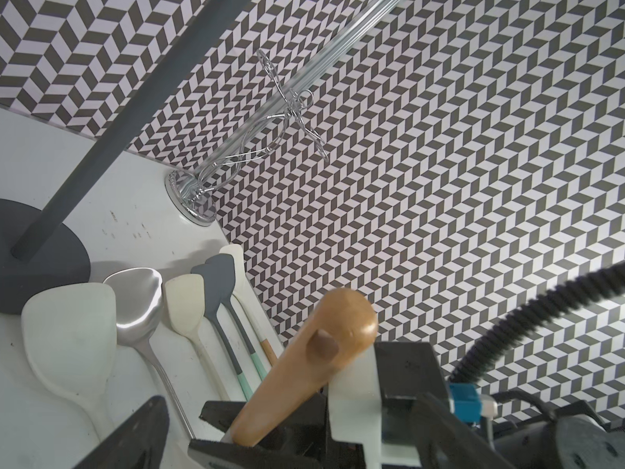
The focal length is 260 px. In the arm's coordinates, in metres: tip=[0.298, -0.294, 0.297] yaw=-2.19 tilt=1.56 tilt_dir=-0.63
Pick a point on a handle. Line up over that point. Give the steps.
Handle: at (310, 356)
Going straight down, the gripper lands: below the picture
Gap right in the picture ≈ 0.003 m
Gap up in the picture ≈ 0.013 m
Picture right, in the arm's axes = (cos(yaw), sin(yaw)) = (cos(-2.19), sin(-2.19)) = (-0.580, -0.814)
Picture up, in the arm's axes = (-sin(yaw), cos(yaw)) = (0.814, -0.580)
Move = gap right × picture right + gap up × picture up = 0.003 × (-0.580, -0.814) + 0.013 × (0.814, -0.580) = (0.009, -0.010) m
Target = tip + move = (0.298, -0.294) + (0.009, -0.010) = (0.307, -0.304) m
Length of the move = √(0.009² + (-0.010)²) = 0.013 m
Lined up to begin with (within 0.02 m)? 0.013 < 0.02, so yes
